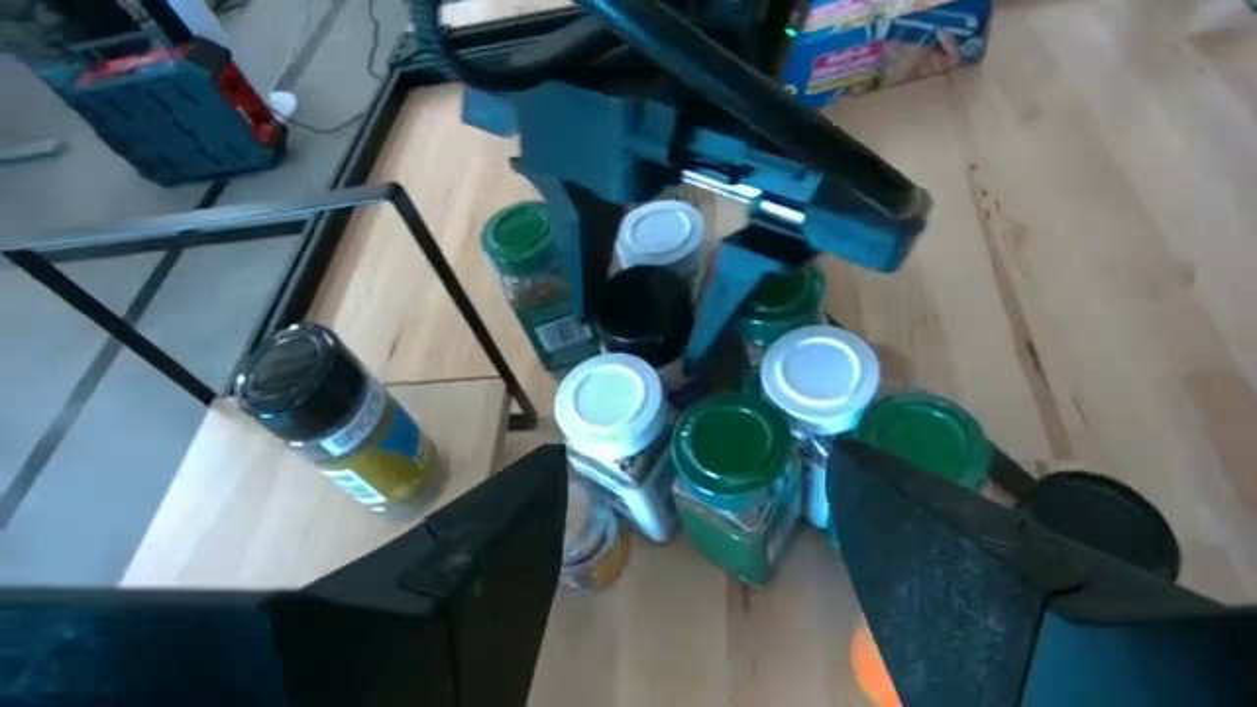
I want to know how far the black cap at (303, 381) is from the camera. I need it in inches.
9.4 inches.
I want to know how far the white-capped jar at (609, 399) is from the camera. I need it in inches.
10.1 inches.
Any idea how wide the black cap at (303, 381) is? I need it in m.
0.041 meters.
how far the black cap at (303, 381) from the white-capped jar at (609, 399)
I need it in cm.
11.7 centimeters.
